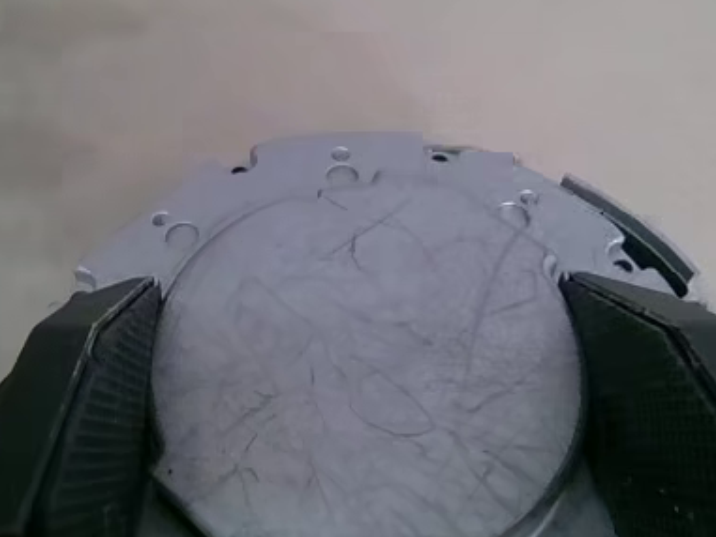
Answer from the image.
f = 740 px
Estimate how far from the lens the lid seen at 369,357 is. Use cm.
9.4 centimetres from the camera.
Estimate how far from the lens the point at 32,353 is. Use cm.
7.1 centimetres from the camera.
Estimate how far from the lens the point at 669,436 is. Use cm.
7.5 centimetres from the camera.
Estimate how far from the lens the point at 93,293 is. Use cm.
9.1 centimetres from the camera.
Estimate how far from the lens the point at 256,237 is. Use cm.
10.4 centimetres from the camera.
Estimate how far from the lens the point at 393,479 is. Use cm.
8.4 centimetres from the camera.
